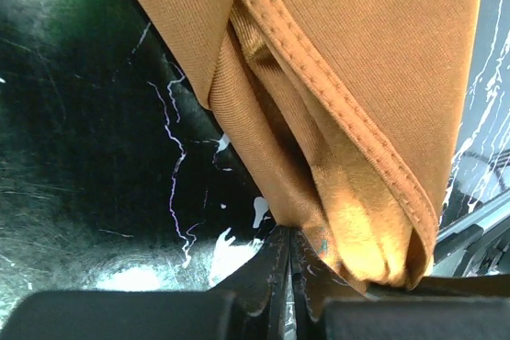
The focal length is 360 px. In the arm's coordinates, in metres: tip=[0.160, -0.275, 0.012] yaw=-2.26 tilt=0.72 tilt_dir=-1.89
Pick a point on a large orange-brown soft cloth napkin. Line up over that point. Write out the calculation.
Large orange-brown soft cloth napkin: pixel (330, 69)
Going straight down, the gripper lands at: (282, 230)
Error right in the picture ≈ 0.001 m
Error up in the picture ≈ 0.072 m
Picture right, in the arm's axes = (cos(yaw), sin(yaw)) = (cos(-2.26), sin(-2.26)) = (-0.636, -0.772)
Picture up, in the arm's axes = (-sin(yaw), cos(yaw)) = (0.772, -0.636)
Move = error right * picture right + error up * picture up = 0.001 * (-0.636, -0.772) + 0.072 * (0.772, -0.636) = (0.055, -0.047) m
Target = tip + move = (0.160, -0.275) + (0.055, -0.047) = (0.215, -0.322) m
Length of the move = sqrt(0.055^2 + (-0.047)^2) = 0.072 m
Lined up before the move (within 0.02 m)? 0.072 >= 0.02, so no
